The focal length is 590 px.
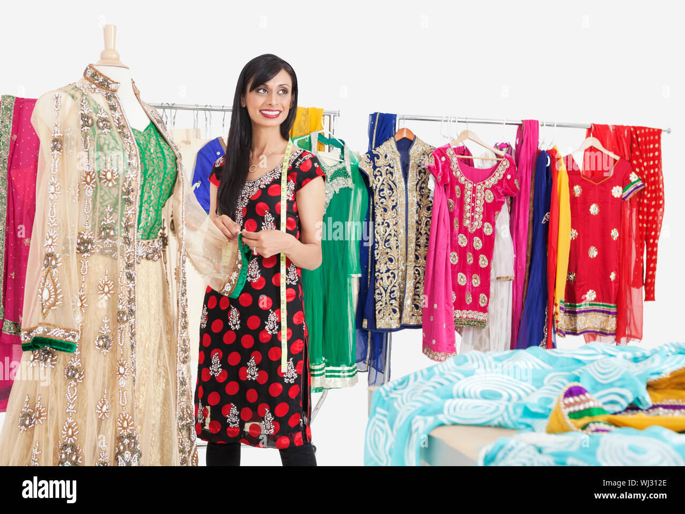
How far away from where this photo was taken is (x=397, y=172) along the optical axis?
2.91m

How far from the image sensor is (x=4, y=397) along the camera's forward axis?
265 centimetres

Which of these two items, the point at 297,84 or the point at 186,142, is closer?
the point at 297,84

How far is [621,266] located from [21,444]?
9.27 feet

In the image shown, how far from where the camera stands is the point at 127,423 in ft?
4.85

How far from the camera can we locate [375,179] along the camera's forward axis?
9.38ft

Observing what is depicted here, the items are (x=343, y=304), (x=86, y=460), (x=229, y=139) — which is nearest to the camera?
(x=86, y=460)

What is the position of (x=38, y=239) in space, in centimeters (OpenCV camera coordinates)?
(-71, -4, 139)

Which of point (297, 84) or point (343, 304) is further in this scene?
point (343, 304)

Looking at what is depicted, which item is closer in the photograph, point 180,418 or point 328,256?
point 180,418

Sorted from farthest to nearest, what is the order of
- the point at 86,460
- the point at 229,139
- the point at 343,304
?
the point at 343,304, the point at 229,139, the point at 86,460

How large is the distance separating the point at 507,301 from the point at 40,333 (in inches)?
89.3

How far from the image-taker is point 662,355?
1.40 meters

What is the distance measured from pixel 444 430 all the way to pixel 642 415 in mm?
386

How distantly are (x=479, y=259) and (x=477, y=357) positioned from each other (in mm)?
1432

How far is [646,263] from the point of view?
3.11m

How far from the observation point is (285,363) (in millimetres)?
1906

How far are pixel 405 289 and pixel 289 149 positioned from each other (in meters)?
1.15

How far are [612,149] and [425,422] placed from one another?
2.41 meters

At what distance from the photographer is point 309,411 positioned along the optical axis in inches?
80.0

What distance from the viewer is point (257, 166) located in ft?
6.68

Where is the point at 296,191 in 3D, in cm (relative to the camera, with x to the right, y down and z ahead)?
(-16, -22, 200)

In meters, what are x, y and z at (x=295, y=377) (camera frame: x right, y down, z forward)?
(-0.15, 0.39, 1.92)
